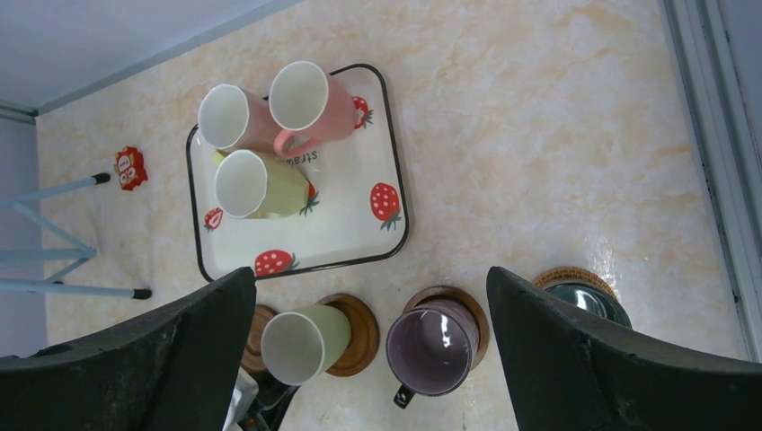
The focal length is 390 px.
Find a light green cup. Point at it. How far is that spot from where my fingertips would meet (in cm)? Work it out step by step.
Where the fingertips would meet: pixel (370, 271), depth ~ 14.9 cm
Light green cup: pixel (308, 332), depth ~ 47.0 cm
Forward = object depth - fingertip depth = 47.0 - 14.9 = 32.1 cm
Right of the fingertips ~ -8.4 cm
Down from the fingertips ~ 11.8 cm
Distance = sqrt(forward**2 + right**2 + down**2) = sqrt(32.1**2 + (-8.4)**2 + 11.8**2) = 35.2 cm
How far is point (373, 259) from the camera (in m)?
0.51
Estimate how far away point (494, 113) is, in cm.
47.3
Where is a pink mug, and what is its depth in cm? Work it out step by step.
Location: (313, 111)
Edge pixels: (272, 117), (345, 90)
Size in the image = sqrt((345 - 272)**2 + (117 - 90)**2) = 78 px
Real size ~ 9.3 cm
Depth = focal length * real size / size in the image = 390 * 9.3 / 78 = 46.5 cm
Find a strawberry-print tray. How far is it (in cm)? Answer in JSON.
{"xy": [348, 231], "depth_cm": 53.4}
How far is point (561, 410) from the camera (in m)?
0.09
